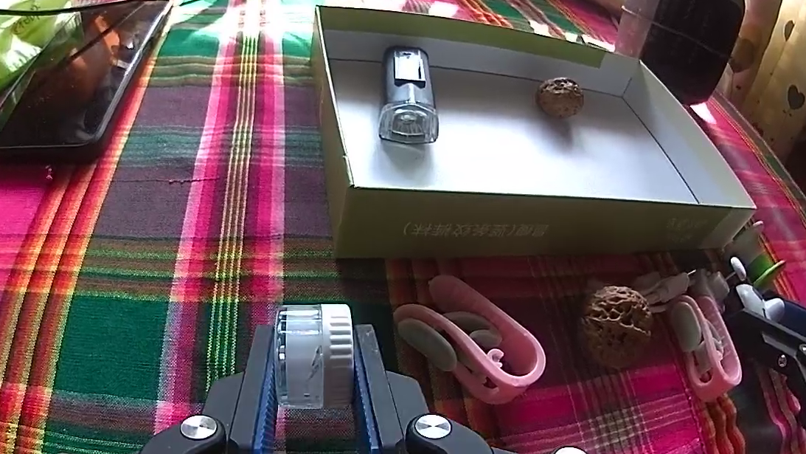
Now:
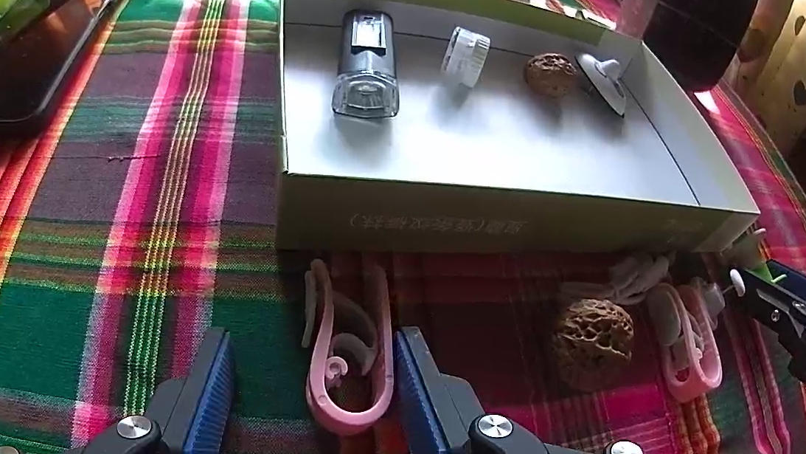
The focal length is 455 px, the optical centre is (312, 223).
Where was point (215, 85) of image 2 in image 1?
[261, 115]
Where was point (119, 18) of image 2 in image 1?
[159, 53]
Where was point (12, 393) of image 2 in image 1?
[90, 397]
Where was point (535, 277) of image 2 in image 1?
[560, 275]
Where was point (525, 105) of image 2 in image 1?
[539, 125]
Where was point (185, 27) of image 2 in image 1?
[225, 62]
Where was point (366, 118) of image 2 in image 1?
[408, 144]
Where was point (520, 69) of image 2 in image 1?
[532, 93]
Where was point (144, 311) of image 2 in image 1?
[218, 316]
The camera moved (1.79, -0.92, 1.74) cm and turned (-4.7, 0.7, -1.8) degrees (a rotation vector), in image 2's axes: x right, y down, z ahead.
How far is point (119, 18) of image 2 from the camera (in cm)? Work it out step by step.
Same point in image 1: (159, 53)
Lens distortion: too large to triangulate
Depth ~ 22.4 cm
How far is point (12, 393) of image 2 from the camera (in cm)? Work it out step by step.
Same point in image 1: (90, 397)
Lens distortion: too large to triangulate
Depth ~ 10.8 cm
